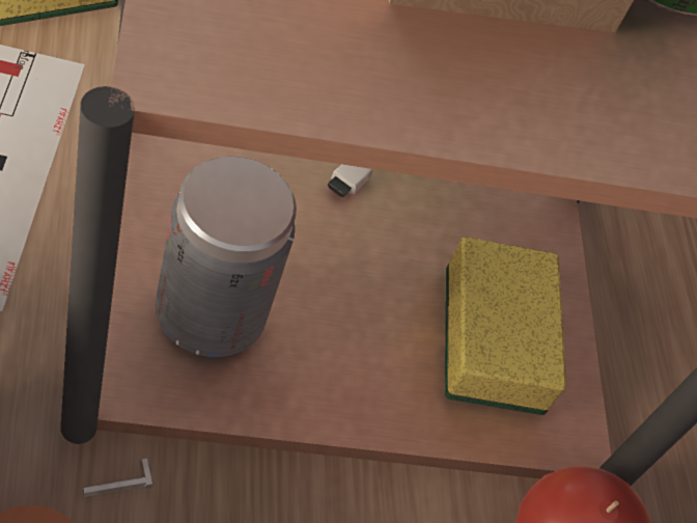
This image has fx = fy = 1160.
Query: Given the jar at column 224, row 255 and the spot at column 135, row 19, return the one closer to the camera.
(A) the spot at column 135, row 19
(B) the jar at column 224, row 255
Result: A
Query: How far away does the sponge at column 504, row 327 sit from the point where this was shot?
(A) 70.8 cm
(B) 14.8 cm
(C) 154.8 cm
(D) 32.4 cm
Result: A
Query: the depth at the plug at column 349, row 180?
(A) 78.0 cm
(B) 55.4 cm
Result: A
Query: What depth would a depth sensor at the camera report for the hex key at column 123, row 485?
(A) 16.8 cm
(B) 64.2 cm
(C) 32.9 cm
Result: B
